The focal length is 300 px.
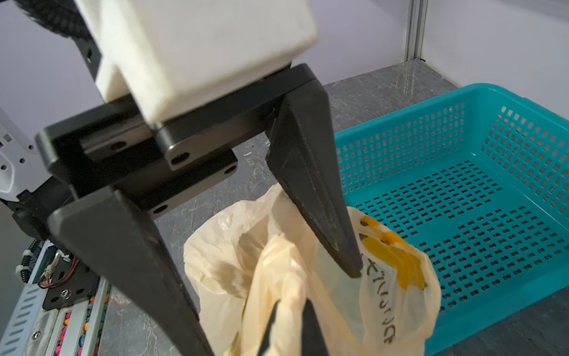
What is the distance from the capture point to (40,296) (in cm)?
46.1

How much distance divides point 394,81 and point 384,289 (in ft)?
2.055

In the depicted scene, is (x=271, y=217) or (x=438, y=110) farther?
(x=438, y=110)

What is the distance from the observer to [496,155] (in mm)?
449

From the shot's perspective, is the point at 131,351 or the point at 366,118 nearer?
the point at 131,351

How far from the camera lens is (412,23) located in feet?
2.314

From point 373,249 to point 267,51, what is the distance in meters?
0.144

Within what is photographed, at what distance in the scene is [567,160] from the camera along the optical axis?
0.361 metres

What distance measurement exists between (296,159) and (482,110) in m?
0.449

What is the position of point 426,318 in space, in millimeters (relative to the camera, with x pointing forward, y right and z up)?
(148, 68, -63)

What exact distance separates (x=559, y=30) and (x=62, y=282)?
0.825 m

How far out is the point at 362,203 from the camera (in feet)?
1.523

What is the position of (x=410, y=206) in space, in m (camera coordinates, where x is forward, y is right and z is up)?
(0.445, 0.189, -0.038)

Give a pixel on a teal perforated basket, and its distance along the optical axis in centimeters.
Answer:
[548,155], 38.1 centimeters

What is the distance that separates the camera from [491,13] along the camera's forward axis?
1.702 feet

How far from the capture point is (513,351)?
1.033ft

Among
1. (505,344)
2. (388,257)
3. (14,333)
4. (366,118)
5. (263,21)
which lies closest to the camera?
(263,21)

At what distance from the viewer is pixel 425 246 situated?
40.0 centimetres
